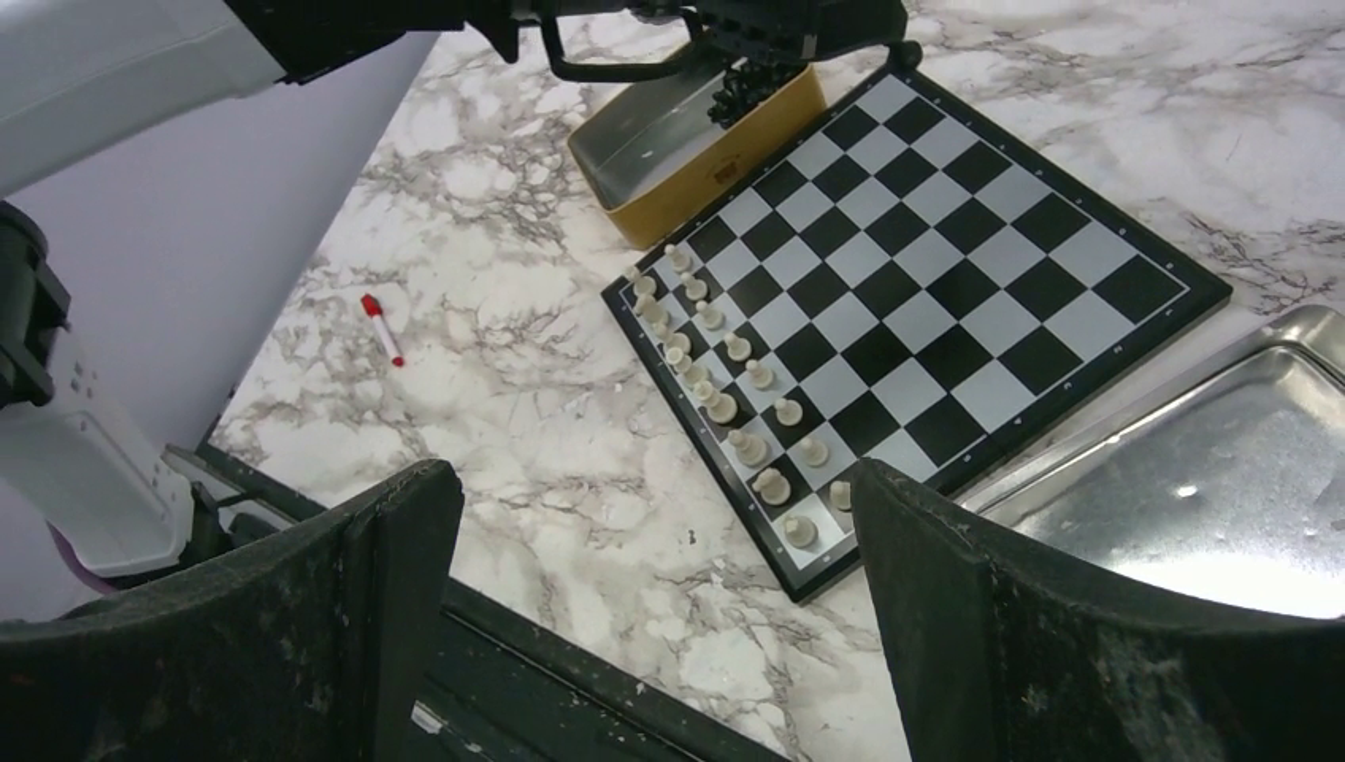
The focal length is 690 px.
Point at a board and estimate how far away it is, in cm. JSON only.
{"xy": [946, 292], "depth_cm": 41.7}
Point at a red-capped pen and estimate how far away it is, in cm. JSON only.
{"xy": [371, 305], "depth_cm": 68.3}
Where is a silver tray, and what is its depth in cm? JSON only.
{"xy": [1188, 492], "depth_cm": 33.4}
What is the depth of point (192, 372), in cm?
75.7
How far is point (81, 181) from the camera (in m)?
0.643
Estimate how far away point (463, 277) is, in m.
0.652
